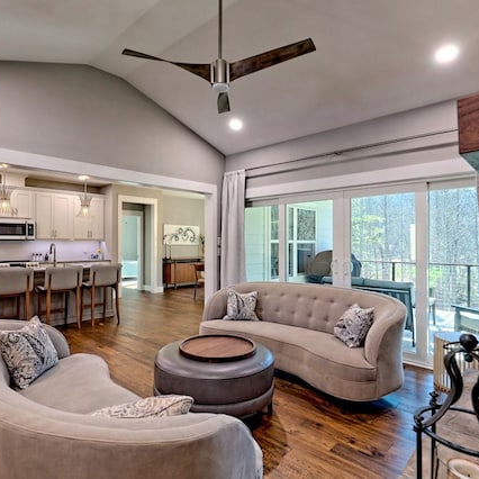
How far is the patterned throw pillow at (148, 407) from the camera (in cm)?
123.6
